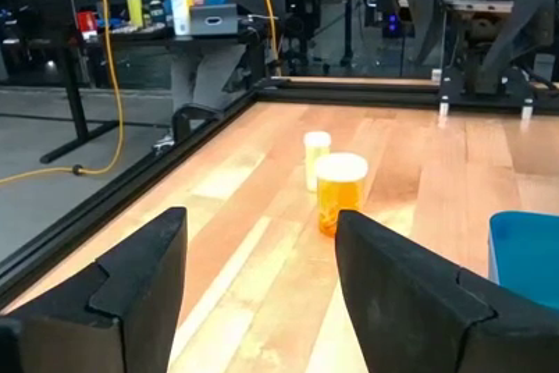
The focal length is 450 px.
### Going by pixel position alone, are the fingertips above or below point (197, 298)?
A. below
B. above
B

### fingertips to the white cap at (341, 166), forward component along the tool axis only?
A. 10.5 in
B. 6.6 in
A

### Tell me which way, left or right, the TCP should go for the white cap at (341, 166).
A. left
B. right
B

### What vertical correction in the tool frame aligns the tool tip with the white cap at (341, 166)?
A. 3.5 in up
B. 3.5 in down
B

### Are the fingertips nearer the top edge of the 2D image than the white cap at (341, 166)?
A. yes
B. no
B

